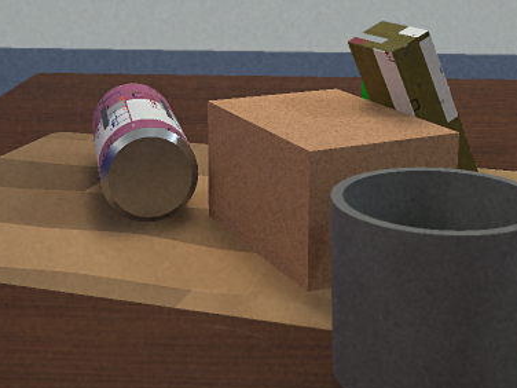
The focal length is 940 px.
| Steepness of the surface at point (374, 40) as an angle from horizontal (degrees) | 26° |
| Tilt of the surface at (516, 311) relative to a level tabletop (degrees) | 88° |
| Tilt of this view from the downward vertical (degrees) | 72° |
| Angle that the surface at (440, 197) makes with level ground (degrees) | 88° |
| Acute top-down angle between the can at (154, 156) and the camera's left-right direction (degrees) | 78° |
